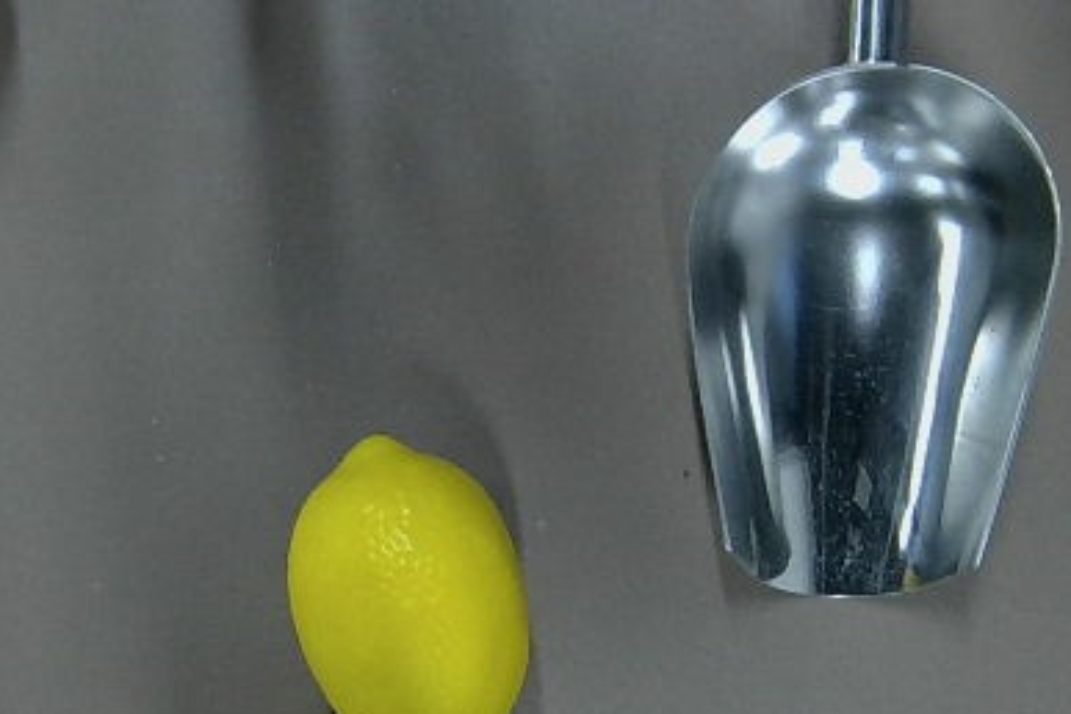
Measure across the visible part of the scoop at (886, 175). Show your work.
True size ≈ 8.8 cm
Opposite edges: (707, 175), (1050, 175)
Apparent size = 1050 - 707 = 343 px
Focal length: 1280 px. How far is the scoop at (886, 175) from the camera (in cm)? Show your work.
Distance from the camera = focal length * true size / apparent size = 1280 * 8.8 / 343 = 32.8 cm
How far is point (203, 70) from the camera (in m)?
0.411
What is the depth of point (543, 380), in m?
0.390
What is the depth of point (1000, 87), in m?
0.379
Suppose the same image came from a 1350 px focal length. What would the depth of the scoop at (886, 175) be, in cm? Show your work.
Distance from the camera = focal length * true size / apparent size = 1350 * 8.8 / 343 = 34.6 cm
